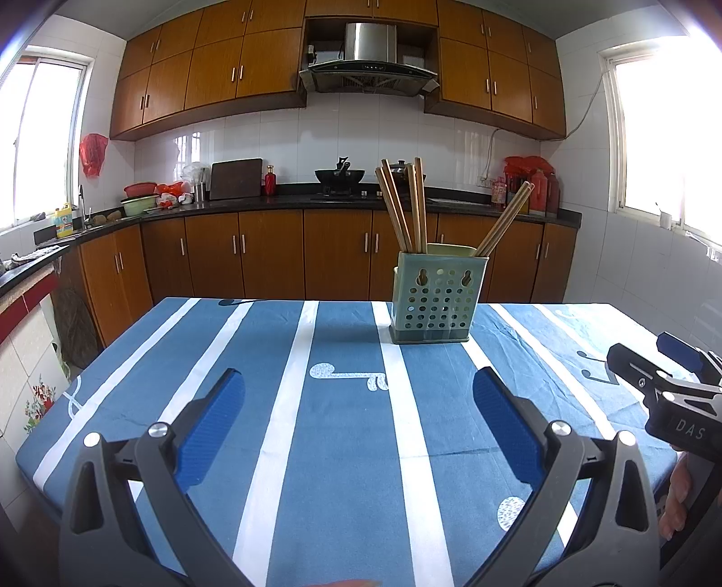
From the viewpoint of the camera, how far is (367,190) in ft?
5.55

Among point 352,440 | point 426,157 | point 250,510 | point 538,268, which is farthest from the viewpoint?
point 426,157

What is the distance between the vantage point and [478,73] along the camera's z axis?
1.33 metres

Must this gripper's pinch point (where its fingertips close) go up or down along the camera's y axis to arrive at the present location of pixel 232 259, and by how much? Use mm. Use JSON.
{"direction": "up", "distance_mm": 244}

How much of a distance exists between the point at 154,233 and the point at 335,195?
1.23m

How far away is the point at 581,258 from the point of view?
1.56 metres

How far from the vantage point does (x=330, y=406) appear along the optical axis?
11.62 inches

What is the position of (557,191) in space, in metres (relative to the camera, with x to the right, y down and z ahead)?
(1.559, -0.817, 1.669)

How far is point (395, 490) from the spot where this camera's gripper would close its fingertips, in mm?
153

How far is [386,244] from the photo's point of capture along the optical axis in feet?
5.14

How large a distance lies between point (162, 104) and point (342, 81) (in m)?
1.32

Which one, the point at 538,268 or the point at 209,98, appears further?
the point at 538,268

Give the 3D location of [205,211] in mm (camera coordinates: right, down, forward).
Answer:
(-915, -494, 1414)

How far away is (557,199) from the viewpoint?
1.69 metres

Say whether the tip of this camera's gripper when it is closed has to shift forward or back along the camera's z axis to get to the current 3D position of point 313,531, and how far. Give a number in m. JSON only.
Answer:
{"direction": "forward", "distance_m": 0.025}

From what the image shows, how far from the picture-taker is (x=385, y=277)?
5.394 feet

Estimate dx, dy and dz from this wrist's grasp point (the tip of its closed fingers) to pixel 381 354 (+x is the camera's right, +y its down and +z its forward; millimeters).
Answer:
(31, 52, 267)

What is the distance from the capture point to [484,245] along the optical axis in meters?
0.36

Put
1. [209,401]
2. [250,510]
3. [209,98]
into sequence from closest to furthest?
[209,401], [250,510], [209,98]

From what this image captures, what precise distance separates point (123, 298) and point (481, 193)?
2.73 meters

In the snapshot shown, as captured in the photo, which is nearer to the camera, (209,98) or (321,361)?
(321,361)

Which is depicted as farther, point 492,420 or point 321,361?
point 321,361

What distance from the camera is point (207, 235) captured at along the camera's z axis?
4.809ft

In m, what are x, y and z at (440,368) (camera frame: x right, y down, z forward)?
(0.112, 0.103, 0.368)

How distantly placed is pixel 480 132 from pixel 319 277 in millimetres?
1743

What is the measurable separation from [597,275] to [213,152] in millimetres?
3027

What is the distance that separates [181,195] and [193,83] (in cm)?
90.8
